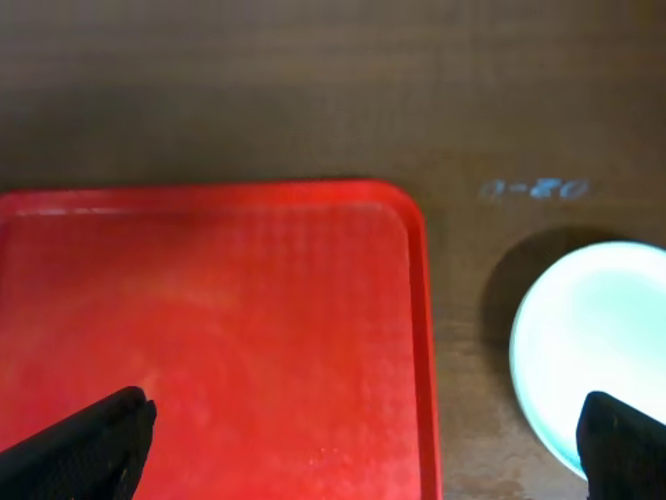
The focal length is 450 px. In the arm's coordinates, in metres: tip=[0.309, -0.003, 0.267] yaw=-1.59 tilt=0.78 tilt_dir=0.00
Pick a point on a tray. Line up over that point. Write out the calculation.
Tray: at (225, 296)
Spot straight below the gripper: (367, 412)
Error right in the image ≈ -0.123 m
Error up in the image ≈ 0.093 m
Image right, in the arm's axes = (cos(yaw), sin(yaw)) = (cos(-1.59), sin(-1.59)) = (-0.019, -1.000)
Image up, in the arm's axes = (-sin(yaw), cos(yaw)) = (1.000, -0.019)
Move = error right × image right + error up × image up = -0.123 × (-0.019, -1.000) + 0.093 × (1.000, -0.019) = (0.095, 0.121) m
New position = tip + move = (0.309, -0.003) + (0.095, 0.121) = (0.404, 0.118) m
Length of the move = √(0.095² + 0.121²) = 0.154 m
Lined up already (within 0.02 m)? 0.154 ≥ 0.02, so no
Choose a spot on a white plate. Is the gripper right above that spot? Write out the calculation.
White plate: at (630, 331)
Spot straight below the gripper: (367, 412)
Error right in the image ≈ 0.213 m
Error up in the image ≈ 0.064 m
Image right, in the arm's axes = (cos(yaw), sin(yaw)) = (cos(-1.59), sin(-1.59)) = (-0.019, -1.000)
Image up, in the arm's axes = (-sin(yaw), cos(yaw)) = (1.000, -0.019)
Move = error right × image right + error up × image up = 0.213 × (-0.019, -1.000) + 0.064 × (1.000, -0.019) = (0.060, -0.214) m
New position = tip + move = (0.309, -0.003) + (0.060, -0.214) = (0.369, -0.217) m
Length of the move = √(0.060² + (-0.214)²) = 0.222 m
Lined up (within 0.02 m)? 0.222 ≥ 0.02, so no
